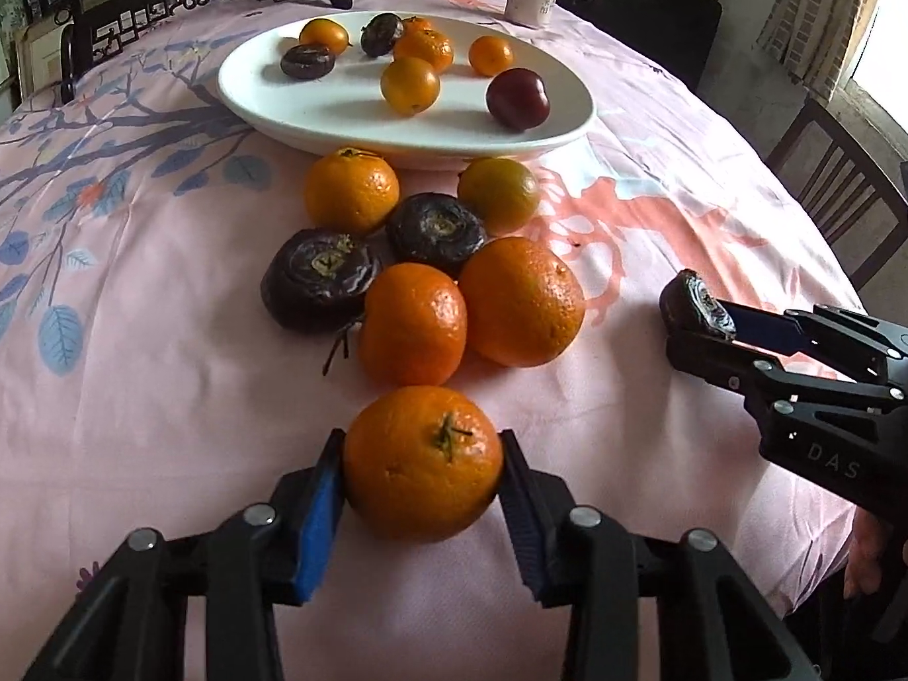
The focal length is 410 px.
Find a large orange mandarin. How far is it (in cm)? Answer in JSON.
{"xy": [411, 341], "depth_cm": 11.7}
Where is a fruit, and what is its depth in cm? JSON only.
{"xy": [422, 451], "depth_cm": 9.3}
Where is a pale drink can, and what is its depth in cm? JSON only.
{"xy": [539, 4], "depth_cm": 39.3}
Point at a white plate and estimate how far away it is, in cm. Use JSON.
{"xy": [334, 111], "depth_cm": 22.4}
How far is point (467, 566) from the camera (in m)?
0.11
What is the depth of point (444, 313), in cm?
11.8
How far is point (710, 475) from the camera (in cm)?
12.8
